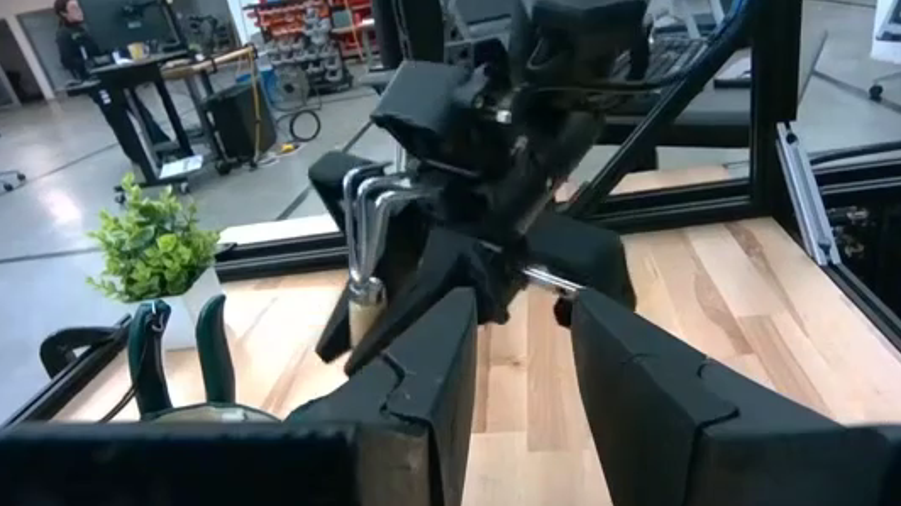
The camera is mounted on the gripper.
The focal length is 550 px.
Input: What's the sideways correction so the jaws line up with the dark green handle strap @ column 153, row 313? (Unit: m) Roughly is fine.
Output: left 0.16
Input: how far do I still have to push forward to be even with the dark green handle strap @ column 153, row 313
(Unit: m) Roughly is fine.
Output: 0.12
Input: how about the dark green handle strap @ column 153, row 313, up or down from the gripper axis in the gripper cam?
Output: down
